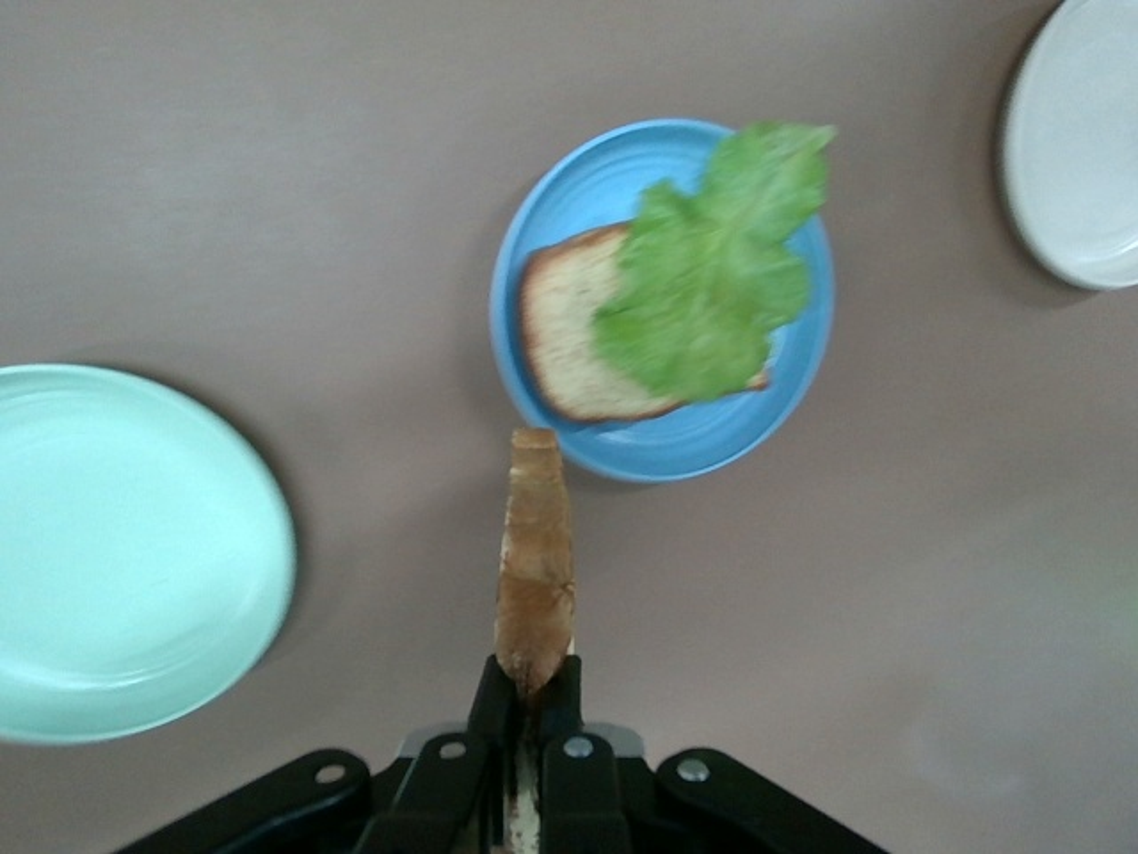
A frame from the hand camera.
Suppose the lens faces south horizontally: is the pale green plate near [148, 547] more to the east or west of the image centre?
east
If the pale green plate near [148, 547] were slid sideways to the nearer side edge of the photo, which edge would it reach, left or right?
left
